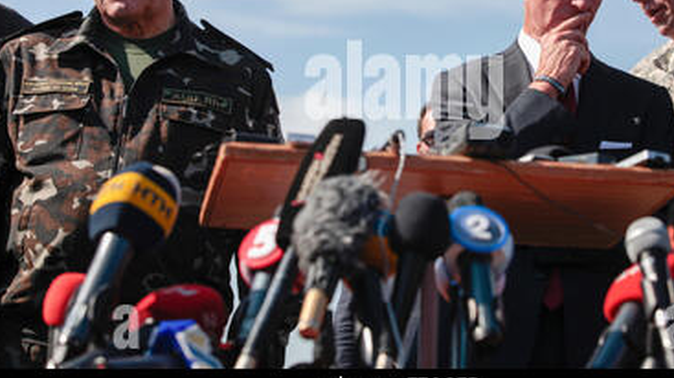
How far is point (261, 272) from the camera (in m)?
2.400
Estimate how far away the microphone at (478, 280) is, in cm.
225.2
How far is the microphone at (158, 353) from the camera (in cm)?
221.9
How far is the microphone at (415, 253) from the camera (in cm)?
224.4
